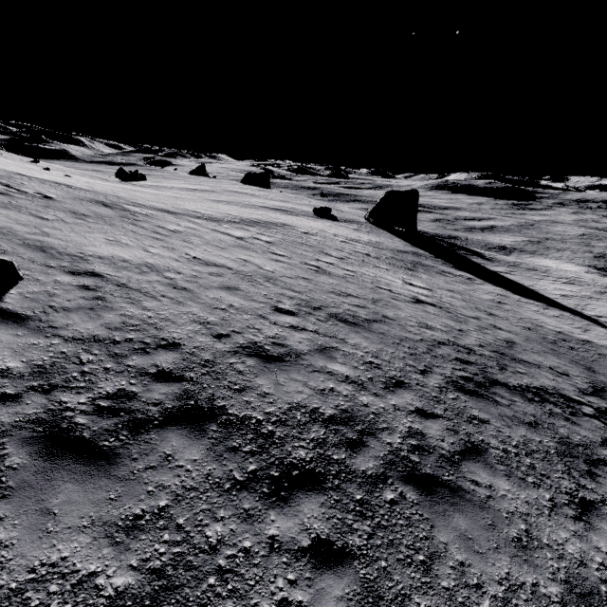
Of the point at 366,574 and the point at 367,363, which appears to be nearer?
the point at 366,574

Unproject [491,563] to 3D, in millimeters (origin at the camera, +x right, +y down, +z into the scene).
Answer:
(2828, 3910, 4559)

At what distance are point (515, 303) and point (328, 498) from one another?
2279cm

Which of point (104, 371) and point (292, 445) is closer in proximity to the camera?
point (292, 445)

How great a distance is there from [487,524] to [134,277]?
10.5 metres

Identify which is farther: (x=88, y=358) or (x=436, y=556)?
(x=88, y=358)

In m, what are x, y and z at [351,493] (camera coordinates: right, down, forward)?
(0.78, 3.11, 4.96)

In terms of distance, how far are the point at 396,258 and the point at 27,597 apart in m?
25.5

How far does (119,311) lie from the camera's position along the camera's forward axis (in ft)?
25.1

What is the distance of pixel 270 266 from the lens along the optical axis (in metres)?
14.2

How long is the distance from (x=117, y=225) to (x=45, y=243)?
13.9 ft

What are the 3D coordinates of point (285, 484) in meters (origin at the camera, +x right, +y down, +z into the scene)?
(-0.29, 2.86, 4.81)

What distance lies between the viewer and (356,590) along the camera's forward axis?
384 cm

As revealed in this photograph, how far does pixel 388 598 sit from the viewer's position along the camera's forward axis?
385cm

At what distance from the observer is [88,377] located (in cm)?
560

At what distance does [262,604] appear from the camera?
3.49m

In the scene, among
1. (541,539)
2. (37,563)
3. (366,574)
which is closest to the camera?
(37,563)

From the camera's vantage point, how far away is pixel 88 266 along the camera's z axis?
9242 millimetres

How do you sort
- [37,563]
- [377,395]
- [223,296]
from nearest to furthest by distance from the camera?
1. [37,563]
2. [377,395]
3. [223,296]

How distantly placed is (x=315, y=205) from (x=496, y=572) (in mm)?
56848

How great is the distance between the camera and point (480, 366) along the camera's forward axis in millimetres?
10430

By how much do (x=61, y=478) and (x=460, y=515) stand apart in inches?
240

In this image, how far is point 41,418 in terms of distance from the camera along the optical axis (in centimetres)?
461
